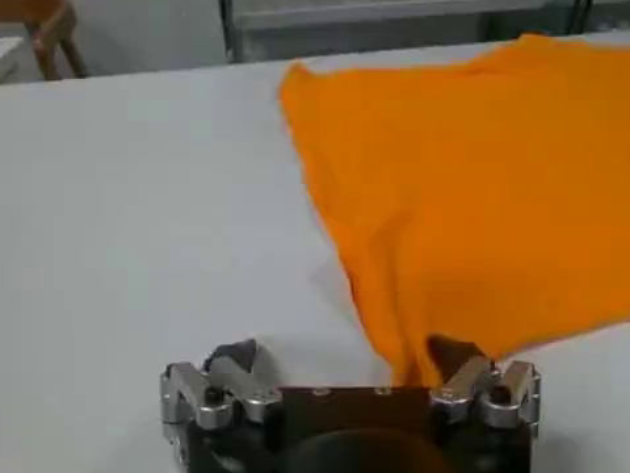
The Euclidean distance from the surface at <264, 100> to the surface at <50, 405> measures 15.3 in.
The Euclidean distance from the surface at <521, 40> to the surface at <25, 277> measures 27.5 in.
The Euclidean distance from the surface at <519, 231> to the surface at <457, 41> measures 60.6 in.
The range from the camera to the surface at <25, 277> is 11.3 in.
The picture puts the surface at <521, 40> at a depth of 25.6 in.
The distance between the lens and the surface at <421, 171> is 14.5 in.
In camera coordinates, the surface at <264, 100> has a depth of 20.0 in.
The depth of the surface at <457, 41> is 63.2 in.
